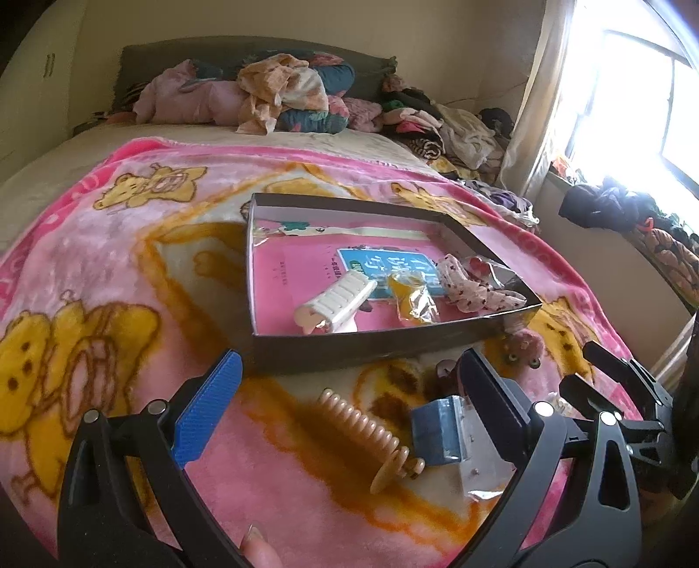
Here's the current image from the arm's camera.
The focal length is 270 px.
**Order the surface at (284, 234) and the surface at (143, 395) by distance to the camera: which is closest?**
The surface at (143, 395)

**The surface at (437, 117) or the surface at (405, 248), which one's closer?**
The surface at (405, 248)

**From the surface at (436, 451), how far is the surface at (434, 235)? Report lengths in millimeters.**
Roughly 344 mm

